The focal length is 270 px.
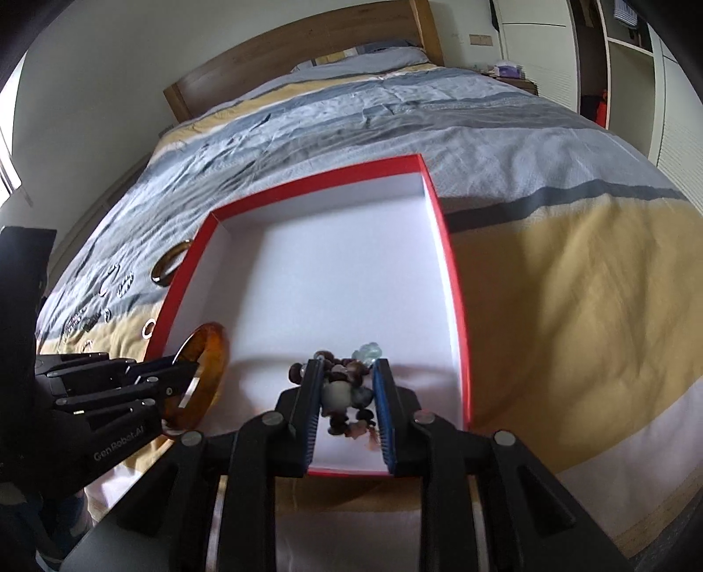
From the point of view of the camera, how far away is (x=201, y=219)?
1.101ft

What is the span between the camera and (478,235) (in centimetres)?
17.6

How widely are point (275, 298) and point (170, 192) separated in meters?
0.553

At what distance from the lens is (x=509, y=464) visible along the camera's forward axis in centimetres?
5.3

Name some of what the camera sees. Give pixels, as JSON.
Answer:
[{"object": "wooden headboard", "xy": [299, 49]}]

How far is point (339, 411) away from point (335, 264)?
0.120m

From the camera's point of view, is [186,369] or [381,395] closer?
[381,395]

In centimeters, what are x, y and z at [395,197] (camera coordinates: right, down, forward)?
(4.0, -8.2, 21.4)

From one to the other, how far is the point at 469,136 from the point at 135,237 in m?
0.601

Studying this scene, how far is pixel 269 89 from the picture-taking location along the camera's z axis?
108.7 centimetres

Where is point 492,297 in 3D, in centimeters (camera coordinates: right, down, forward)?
(8.6, 0.1, 14.4)

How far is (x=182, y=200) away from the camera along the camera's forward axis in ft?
1.397

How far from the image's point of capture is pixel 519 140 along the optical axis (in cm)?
25.0

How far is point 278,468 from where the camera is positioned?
0.064 meters

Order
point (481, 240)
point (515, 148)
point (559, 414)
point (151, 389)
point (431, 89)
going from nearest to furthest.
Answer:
point (559, 414)
point (151, 389)
point (481, 240)
point (515, 148)
point (431, 89)

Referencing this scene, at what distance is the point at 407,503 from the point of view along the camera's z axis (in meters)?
0.089

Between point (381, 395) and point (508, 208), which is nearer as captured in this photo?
point (381, 395)

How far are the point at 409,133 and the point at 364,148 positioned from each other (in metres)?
0.074
